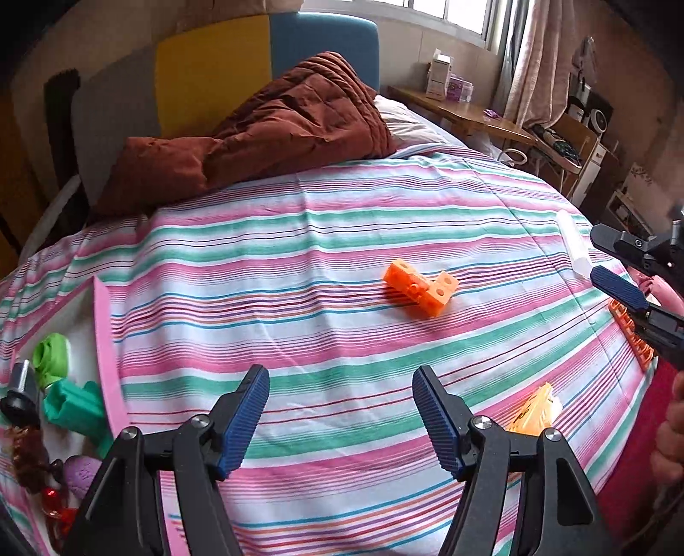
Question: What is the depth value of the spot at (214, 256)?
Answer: 24.3 centimetres

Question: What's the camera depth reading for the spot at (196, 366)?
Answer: 16.6 centimetres

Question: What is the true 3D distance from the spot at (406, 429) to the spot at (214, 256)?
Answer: 23.3 centimetres

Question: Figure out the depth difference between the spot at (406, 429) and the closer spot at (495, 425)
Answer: 9.4 centimetres

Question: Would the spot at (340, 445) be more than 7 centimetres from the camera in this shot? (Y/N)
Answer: Y

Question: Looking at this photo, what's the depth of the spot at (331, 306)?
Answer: 21.8 centimetres

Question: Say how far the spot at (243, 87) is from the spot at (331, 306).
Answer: 79.8 centimetres

